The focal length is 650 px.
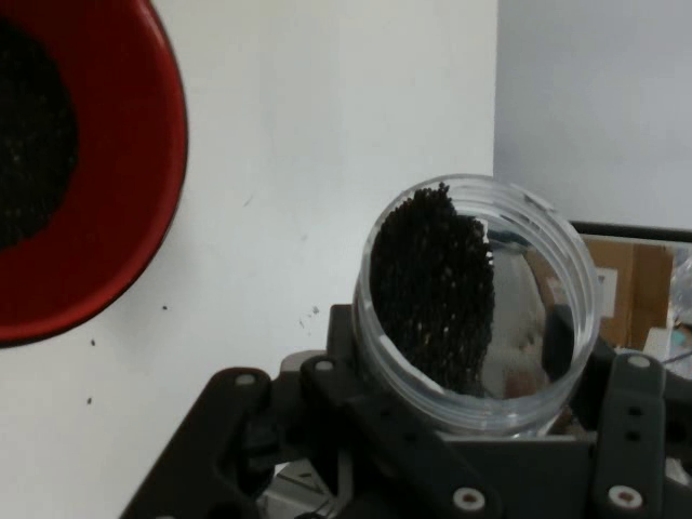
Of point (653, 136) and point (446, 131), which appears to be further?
point (653, 136)

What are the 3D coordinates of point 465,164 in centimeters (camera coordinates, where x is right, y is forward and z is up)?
(13.3, 73.4, 10.6)

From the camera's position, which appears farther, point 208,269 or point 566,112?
point 566,112

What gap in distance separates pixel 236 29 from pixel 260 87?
1.52 inches

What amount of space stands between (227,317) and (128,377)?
3.17 inches

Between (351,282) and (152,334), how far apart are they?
0.700 feet

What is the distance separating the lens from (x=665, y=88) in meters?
1.022

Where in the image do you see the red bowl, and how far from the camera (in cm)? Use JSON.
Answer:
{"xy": [130, 215], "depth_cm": 28.6}

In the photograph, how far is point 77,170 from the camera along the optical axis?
0.294m

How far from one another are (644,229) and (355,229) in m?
0.523

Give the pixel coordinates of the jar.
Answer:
[476,302]

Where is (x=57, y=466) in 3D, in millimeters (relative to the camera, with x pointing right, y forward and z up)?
(-143, 326, -103)

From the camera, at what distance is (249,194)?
425 mm

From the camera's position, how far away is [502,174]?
1.210m

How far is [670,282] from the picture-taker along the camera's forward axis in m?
1.243

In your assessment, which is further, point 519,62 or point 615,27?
point 519,62

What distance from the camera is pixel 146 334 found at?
0.365 m

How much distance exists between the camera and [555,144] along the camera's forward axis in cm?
114.6

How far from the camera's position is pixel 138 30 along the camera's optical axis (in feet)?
0.883
